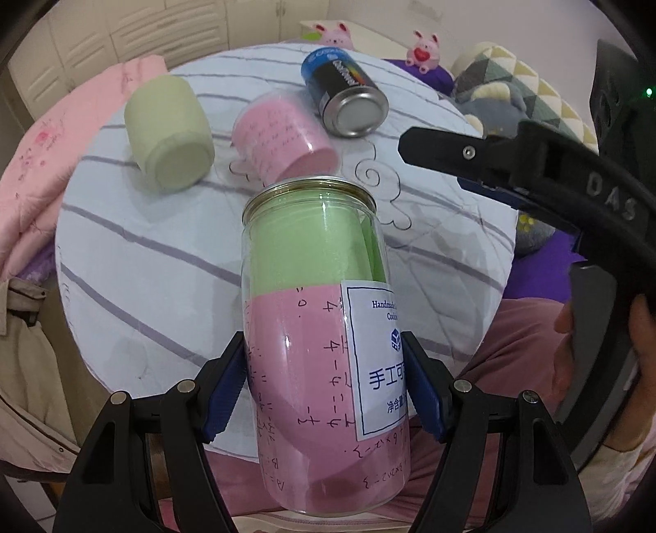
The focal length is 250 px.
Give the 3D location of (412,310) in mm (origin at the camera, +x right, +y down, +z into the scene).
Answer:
(61, 28, 164)

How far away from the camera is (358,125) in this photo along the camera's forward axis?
20.7cm

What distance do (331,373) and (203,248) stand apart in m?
0.133

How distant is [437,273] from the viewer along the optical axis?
6.95 inches

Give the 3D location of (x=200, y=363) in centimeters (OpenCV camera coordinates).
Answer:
(-7.6, 5.9, 13.7)

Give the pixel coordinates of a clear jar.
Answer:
[320,328]

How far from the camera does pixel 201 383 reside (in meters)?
0.073

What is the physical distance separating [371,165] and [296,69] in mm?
212

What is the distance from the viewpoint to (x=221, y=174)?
19.2 centimetres

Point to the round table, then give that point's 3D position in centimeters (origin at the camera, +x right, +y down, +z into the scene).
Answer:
(135, 254), at (-14.6, -1.2, 15.7)

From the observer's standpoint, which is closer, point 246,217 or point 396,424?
point 396,424

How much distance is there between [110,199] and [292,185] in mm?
207

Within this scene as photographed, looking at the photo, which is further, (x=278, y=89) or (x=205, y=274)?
(x=278, y=89)

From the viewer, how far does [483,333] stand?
169mm

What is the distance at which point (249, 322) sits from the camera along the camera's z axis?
9.7cm

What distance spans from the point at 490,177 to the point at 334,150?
11.3 cm

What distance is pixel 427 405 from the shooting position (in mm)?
72

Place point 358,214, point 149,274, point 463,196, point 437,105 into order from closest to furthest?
1. point 358,214
2. point 149,274
3. point 463,196
4. point 437,105

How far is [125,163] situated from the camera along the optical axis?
0.619 ft
